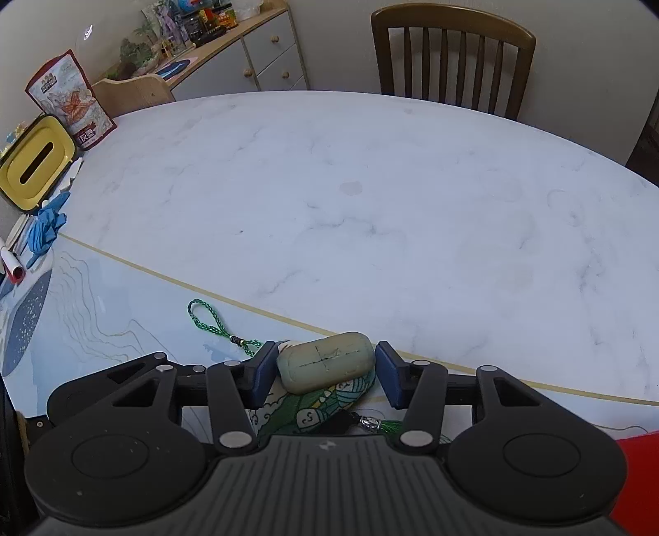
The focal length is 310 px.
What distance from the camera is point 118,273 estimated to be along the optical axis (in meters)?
0.270

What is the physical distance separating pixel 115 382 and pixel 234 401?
0.368ft

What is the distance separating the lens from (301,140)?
315mm

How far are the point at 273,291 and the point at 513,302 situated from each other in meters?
0.178

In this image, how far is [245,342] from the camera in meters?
0.210

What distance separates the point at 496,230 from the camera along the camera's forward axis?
0.222 m

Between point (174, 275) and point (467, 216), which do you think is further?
point (174, 275)

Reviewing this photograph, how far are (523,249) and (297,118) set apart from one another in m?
0.288

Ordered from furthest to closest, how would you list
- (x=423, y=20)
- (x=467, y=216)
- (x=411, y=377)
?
(x=423, y=20) > (x=467, y=216) > (x=411, y=377)

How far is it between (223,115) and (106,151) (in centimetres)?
27.0

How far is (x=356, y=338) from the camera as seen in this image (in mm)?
142

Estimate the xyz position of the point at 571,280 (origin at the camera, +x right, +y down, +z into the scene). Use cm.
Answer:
(19.4, 0.4, 18.8)

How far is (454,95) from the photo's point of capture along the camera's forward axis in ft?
2.503

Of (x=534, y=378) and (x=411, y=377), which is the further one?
(x=534, y=378)

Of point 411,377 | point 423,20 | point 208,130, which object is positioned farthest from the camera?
point 423,20

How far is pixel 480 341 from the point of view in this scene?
0.184 meters

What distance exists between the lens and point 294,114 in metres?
0.346

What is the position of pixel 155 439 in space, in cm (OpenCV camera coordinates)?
(-3.6, 3.4, 5.0)

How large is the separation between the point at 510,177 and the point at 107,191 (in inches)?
20.05

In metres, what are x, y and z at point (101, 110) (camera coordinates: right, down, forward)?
(-0.456, -0.333, 0.429)

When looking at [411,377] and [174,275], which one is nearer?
[411,377]

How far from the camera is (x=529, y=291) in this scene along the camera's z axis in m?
0.193

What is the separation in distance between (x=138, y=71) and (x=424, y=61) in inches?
30.55
